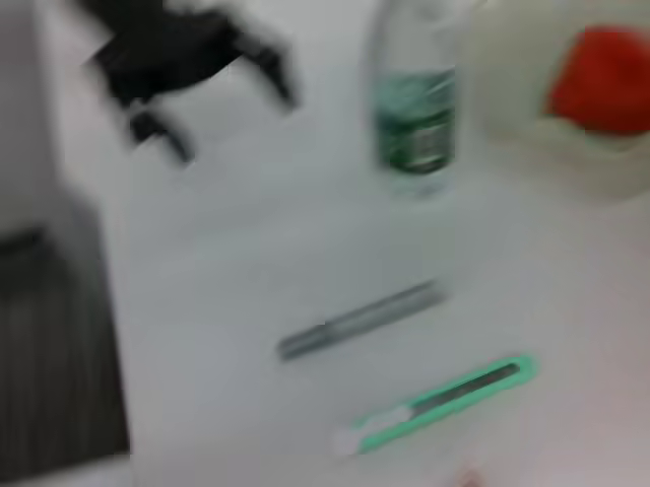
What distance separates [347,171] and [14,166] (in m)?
0.708

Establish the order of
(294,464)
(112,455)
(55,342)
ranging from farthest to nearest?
(55,342), (112,455), (294,464)

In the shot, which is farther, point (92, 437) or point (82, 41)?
point (92, 437)

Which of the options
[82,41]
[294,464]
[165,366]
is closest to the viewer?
[294,464]

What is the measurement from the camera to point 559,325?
385mm

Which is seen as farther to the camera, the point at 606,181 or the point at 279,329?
the point at 606,181

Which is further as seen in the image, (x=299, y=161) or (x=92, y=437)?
(x=92, y=437)

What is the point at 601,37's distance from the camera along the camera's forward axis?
0.463 metres

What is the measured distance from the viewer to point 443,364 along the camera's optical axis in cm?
37.4

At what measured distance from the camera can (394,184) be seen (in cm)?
44.9

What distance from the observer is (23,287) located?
1.329m

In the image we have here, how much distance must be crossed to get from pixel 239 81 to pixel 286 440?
34.3cm

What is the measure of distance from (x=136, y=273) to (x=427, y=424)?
22.4 cm

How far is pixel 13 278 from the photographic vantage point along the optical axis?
134.7 cm

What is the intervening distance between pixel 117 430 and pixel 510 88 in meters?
0.925

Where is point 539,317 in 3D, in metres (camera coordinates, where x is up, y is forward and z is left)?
(-0.045, 0.389, -0.131)

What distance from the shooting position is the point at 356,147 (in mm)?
498

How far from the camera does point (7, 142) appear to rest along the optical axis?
0.927m

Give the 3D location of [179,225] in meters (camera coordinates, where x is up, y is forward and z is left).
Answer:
(0.014, 0.459, 0.113)

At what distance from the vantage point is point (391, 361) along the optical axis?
0.378 meters

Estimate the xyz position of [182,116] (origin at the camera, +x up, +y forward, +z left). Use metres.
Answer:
(0.113, 0.540, 0.130)

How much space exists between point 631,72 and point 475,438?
11.45 inches

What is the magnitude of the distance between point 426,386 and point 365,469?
61 millimetres
